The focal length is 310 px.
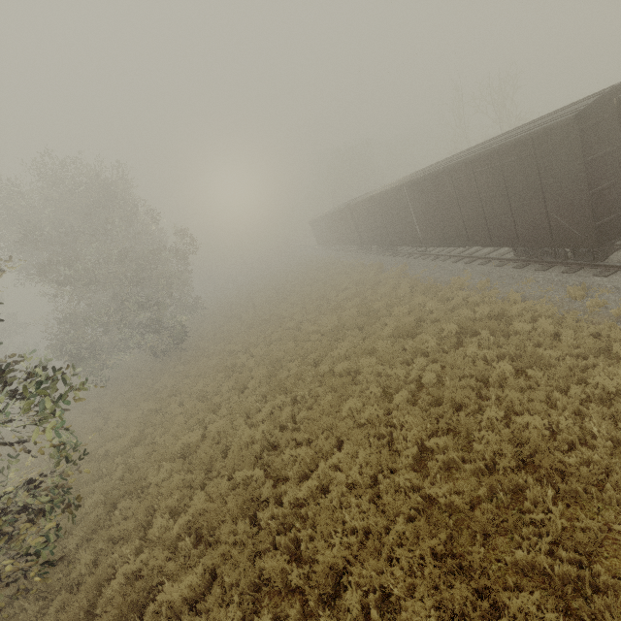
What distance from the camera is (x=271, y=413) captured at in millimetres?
11148

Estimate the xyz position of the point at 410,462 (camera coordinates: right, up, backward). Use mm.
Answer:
(2229, -3370, -6891)

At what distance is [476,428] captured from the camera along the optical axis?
6.88m

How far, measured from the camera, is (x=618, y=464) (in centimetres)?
539

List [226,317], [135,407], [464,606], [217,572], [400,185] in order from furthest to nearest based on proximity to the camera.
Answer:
[226,317] → [135,407] → [400,185] → [217,572] → [464,606]

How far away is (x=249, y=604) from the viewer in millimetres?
5641

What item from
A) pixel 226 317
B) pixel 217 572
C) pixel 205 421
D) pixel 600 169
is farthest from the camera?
pixel 226 317

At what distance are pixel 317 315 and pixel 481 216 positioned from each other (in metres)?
10.0

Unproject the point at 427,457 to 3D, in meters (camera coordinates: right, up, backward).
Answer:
(2.68, -3.37, -7.11)

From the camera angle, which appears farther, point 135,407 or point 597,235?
point 135,407

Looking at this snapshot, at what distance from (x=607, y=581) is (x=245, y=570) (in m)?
5.51

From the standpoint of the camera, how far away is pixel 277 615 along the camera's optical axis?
214 inches

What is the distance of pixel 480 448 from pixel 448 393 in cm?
165

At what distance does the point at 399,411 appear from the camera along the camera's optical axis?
331 inches

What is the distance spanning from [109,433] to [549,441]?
17919mm

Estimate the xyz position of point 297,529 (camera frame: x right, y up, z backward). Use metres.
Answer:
(-0.29, -4.81, -6.82)

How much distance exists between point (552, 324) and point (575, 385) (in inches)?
108

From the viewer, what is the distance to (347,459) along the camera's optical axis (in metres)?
7.60

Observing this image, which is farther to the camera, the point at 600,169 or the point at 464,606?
the point at 600,169

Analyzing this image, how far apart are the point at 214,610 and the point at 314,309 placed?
627 inches

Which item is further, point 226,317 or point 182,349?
point 226,317

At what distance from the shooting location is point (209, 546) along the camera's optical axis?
7371mm

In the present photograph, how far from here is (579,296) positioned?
360 inches
